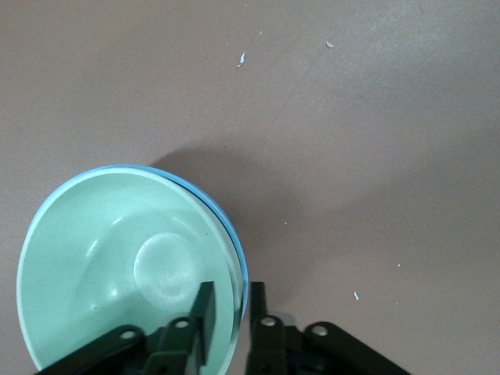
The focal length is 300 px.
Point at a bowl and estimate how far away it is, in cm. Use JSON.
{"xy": [122, 245], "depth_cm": 20.4}
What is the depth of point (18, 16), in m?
0.210
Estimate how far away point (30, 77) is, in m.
0.215
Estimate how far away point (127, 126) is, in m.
0.214
